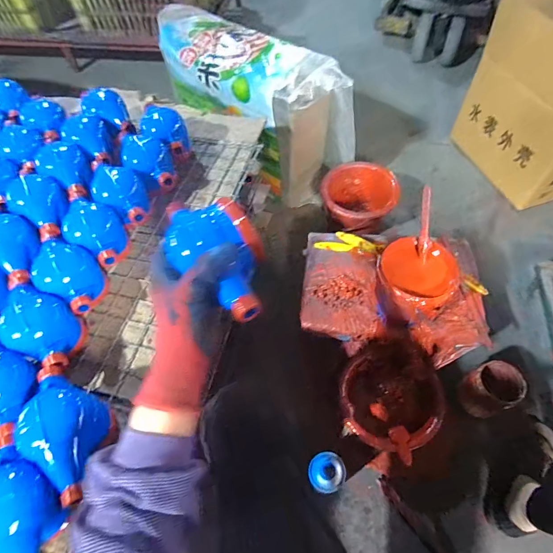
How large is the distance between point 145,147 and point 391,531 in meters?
0.867

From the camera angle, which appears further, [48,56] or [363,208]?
[48,56]

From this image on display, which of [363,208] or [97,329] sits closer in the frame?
[97,329]

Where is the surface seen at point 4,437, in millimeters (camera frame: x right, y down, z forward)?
(-306, 183, 393)

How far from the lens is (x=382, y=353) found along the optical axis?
0.762 meters

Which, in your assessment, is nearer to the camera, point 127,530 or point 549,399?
point 127,530

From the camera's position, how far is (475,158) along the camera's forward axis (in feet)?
3.651

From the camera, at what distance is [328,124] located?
38.03 inches

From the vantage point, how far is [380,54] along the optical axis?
61.15 inches

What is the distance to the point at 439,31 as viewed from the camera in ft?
4.390

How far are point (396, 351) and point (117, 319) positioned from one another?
1.842ft

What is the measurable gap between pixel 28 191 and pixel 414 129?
1.253 meters

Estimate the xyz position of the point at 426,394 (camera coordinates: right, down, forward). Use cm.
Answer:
(31.8, 25.2, 71.0)

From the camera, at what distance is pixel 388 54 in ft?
5.005

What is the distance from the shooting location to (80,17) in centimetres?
151.9

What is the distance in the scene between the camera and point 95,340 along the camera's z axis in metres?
0.517

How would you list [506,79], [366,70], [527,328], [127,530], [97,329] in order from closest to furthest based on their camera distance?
[127,530] → [97,329] → [527,328] → [506,79] → [366,70]

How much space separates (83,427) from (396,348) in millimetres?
604

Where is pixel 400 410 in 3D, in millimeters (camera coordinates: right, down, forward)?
(271, 291, 728)

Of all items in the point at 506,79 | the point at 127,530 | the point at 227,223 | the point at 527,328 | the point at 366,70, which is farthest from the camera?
the point at 366,70

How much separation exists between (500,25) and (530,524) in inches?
43.94

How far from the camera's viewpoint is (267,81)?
83.8 cm

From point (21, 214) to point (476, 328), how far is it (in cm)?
84.8
